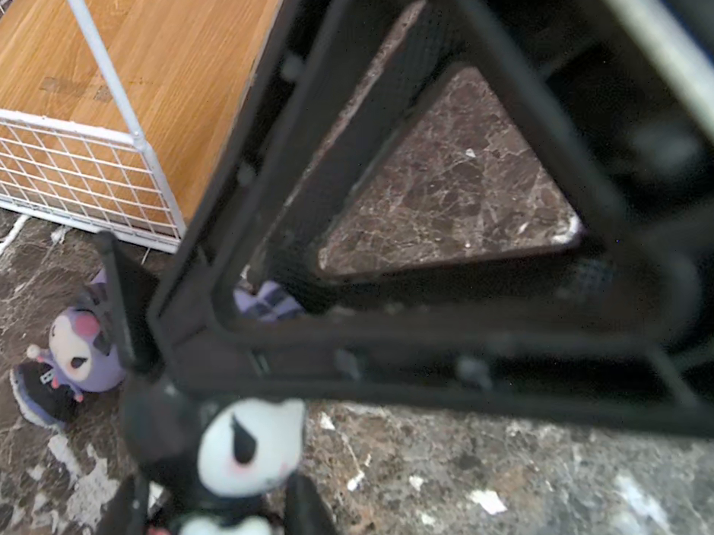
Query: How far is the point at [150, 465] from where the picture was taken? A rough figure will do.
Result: Around 7 centimetres.
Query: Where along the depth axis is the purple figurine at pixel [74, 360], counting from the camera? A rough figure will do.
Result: Around 18 centimetres.
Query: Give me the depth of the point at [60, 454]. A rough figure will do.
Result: Around 20 centimetres.
